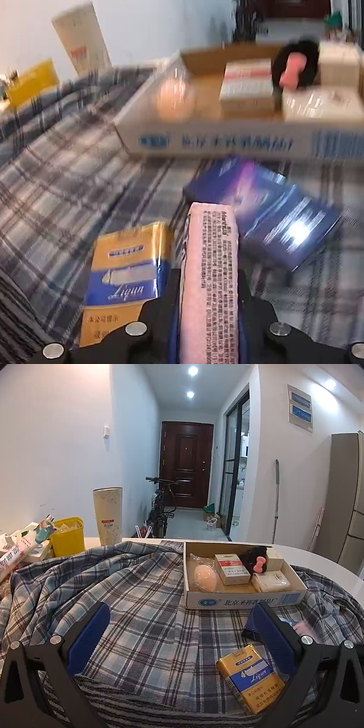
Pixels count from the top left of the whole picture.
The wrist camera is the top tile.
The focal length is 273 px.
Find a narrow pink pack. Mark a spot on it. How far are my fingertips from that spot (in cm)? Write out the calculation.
Where the fingertips would meet: at (204, 282), depth ≈ 12.9 cm
Narrow pink pack: at (213, 235), depth ≈ 11.0 cm
Forward = object depth − fingertip depth = 11.0 − 12.9 = -1.9 cm
Right of the fingertips ≈ 0.3 cm
Down from the fingertips ≈ -2.5 cm
Distance = √(forward² + right² + down²) = √((-1.9)² + 0.3² + (-2.5)²) = 3.2 cm
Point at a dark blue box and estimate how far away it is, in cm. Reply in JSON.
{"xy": [266, 217], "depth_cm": 15.7}
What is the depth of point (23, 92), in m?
0.387
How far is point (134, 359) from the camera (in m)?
0.068
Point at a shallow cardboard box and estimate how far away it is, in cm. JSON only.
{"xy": [261, 142], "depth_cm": 20.4}
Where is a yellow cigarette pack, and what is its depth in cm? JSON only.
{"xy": [126, 271], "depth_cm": 15.0}
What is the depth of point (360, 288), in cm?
13.3
